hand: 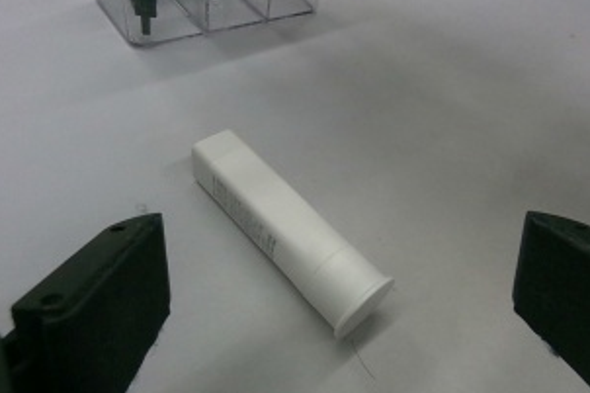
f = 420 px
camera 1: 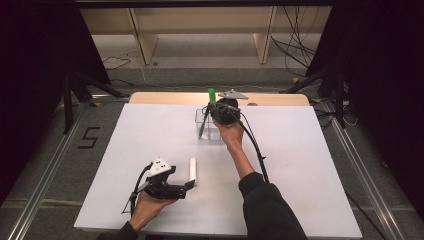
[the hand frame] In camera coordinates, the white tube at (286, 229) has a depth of 14.3cm.
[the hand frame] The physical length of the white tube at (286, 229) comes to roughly 8.9cm.
